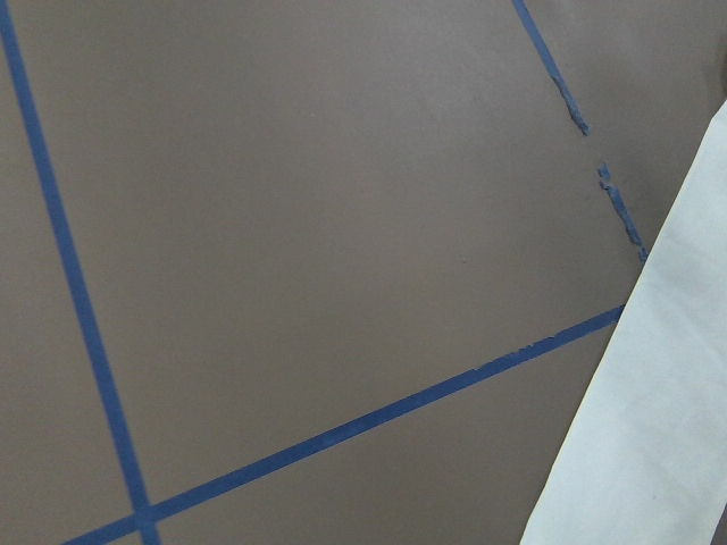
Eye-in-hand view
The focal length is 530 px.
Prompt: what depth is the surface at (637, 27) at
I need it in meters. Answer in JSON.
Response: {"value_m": 0.478}

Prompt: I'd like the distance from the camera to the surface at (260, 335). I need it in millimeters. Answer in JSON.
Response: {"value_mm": 365}

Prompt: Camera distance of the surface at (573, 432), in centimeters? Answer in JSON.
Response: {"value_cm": 38.3}

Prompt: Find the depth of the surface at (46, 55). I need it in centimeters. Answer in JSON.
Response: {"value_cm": 38.4}

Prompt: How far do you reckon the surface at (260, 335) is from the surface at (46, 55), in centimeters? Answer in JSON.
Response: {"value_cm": 26.0}

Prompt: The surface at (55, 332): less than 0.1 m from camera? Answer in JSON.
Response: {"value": false}

